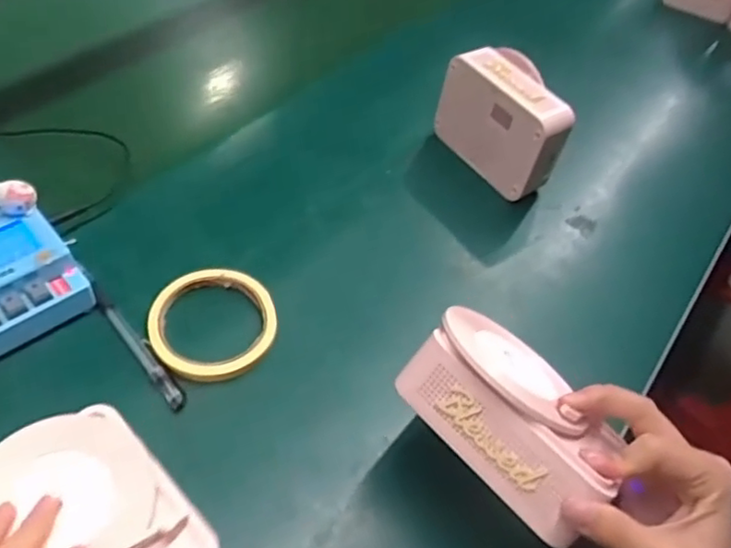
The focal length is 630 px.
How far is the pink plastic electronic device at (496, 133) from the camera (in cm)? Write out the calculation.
Opposite edges: (448, 66), (555, 163)
Real span: about 14.1 cm
Span in the image = sqrt((555 - 448)^2 + (163 - 66)^2) = 144 px
Depth = focal length * real span / span in the image = 630 * 14.1 / 144 = 61.7 cm
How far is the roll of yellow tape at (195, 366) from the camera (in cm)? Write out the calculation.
Opposite edges: (146, 325), (278, 325)
Real span: about 10.0 cm
Span in the image = 278 - 146 = 132 px
Depth = focal length * real span / span in the image = 630 * 10.0 / 132 = 47.7 cm
